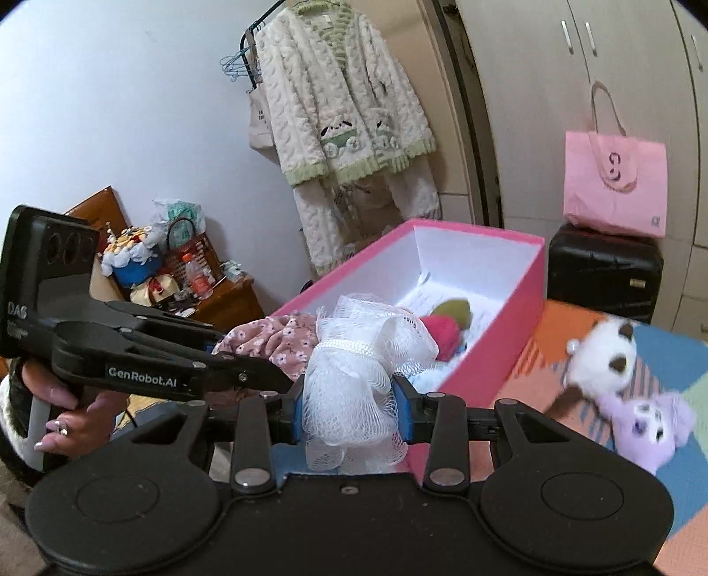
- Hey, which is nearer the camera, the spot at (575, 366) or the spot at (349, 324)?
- the spot at (349, 324)
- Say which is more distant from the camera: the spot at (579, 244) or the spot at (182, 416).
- the spot at (579, 244)
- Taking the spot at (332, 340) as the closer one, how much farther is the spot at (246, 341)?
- 5.6 cm
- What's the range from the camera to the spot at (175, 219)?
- 115.0 cm
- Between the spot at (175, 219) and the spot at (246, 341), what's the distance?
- 120.5 cm
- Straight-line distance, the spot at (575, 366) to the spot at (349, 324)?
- 25.4 cm
